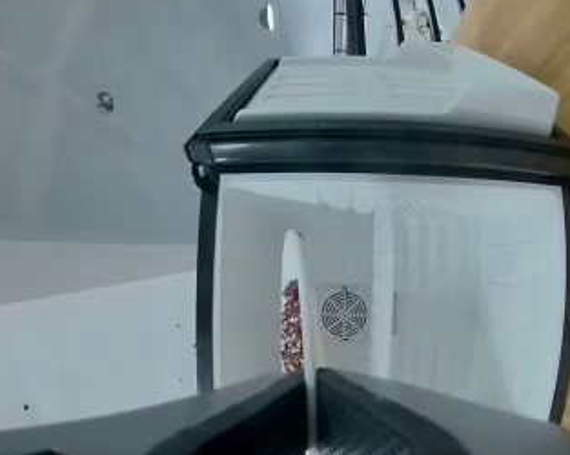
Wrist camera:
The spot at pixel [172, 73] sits 344.6 cm from the camera.
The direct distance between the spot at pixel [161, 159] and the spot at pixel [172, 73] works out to 122.2 cm.
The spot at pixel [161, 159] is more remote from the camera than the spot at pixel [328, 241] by 297.7 cm.
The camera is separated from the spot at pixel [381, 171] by 27.3 cm.
